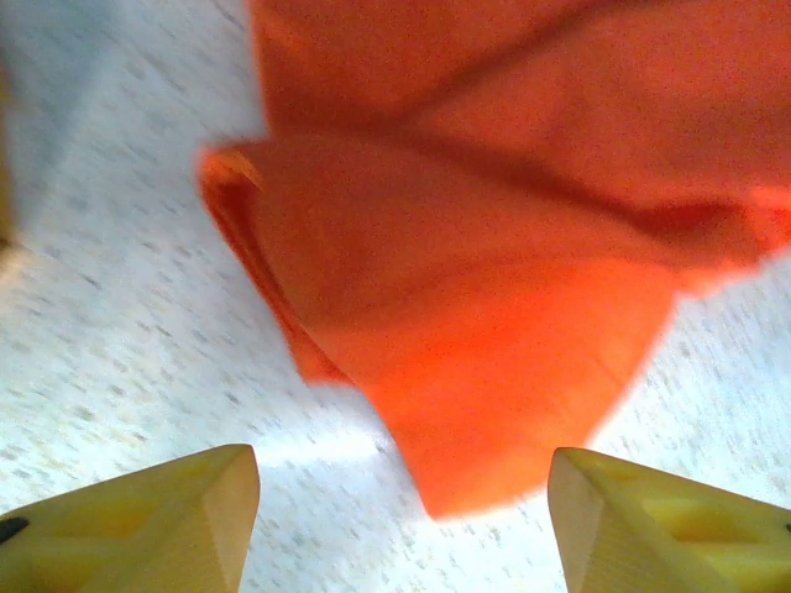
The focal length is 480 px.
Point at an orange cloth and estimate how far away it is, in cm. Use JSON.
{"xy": [476, 210], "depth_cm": 15.7}
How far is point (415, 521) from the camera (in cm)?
20.9
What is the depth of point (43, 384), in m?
0.171
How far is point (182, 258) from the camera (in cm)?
17.4
